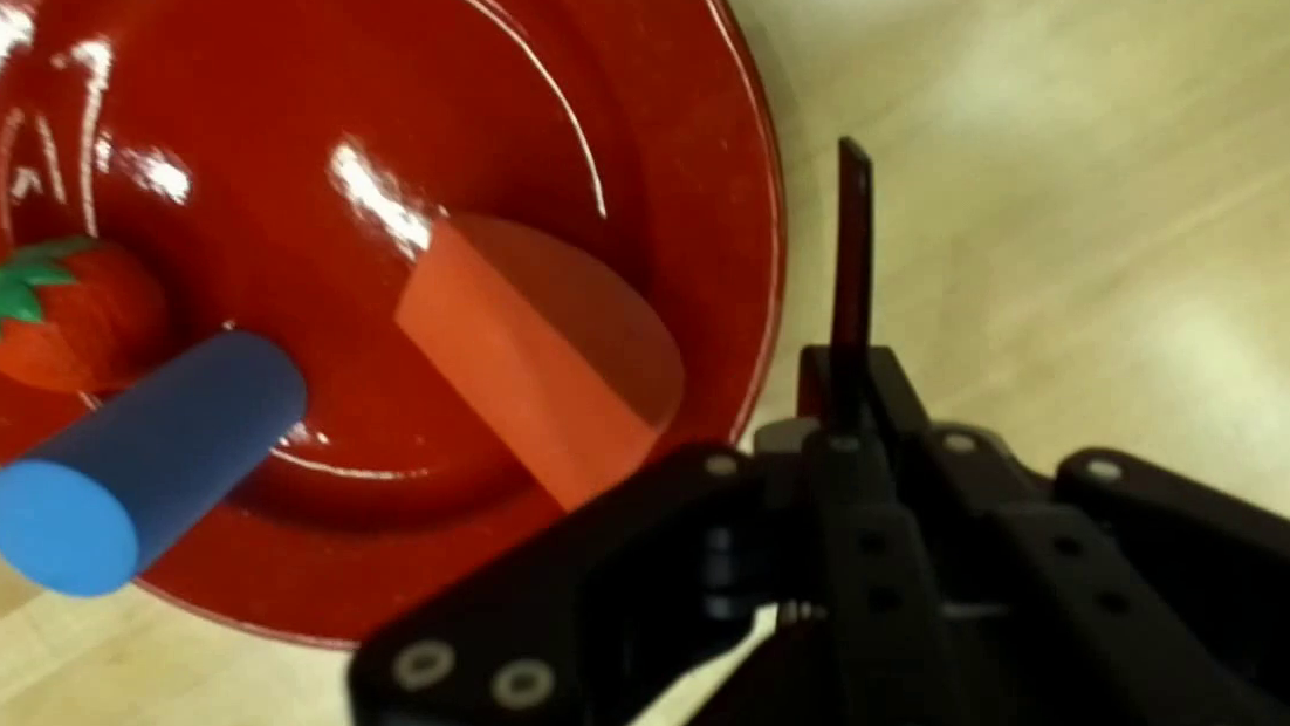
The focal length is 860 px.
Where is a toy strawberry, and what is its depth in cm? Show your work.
Location: (71, 305)
Edge pixels: (70, 238), (70, 391)
Span in the image = 391 - 238 = 153 px
Real span ≈ 4.4 cm
Distance = focal length · real span / span in the image = 860 · 4.4 / 153 = 24.7 cm
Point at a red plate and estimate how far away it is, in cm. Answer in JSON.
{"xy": [274, 70], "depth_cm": 23.6}
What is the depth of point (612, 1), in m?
0.220
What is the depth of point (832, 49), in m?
0.228
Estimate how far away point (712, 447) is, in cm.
12.1
